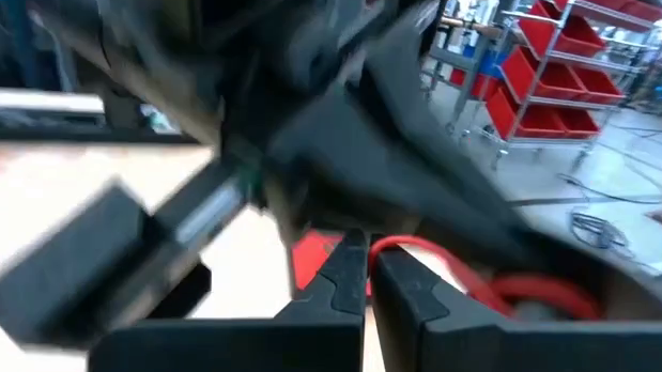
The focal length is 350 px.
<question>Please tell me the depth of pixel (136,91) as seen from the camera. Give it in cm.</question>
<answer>12.8 cm.</answer>
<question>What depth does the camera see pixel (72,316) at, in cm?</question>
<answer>7.0 cm.</answer>
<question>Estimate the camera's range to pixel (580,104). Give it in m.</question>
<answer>2.803 m.</answer>
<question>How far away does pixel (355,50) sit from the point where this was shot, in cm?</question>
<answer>11.9 cm.</answer>
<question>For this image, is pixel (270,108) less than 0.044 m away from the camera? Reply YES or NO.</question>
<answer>NO.</answer>
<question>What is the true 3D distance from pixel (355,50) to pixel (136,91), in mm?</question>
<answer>82 mm.</answer>
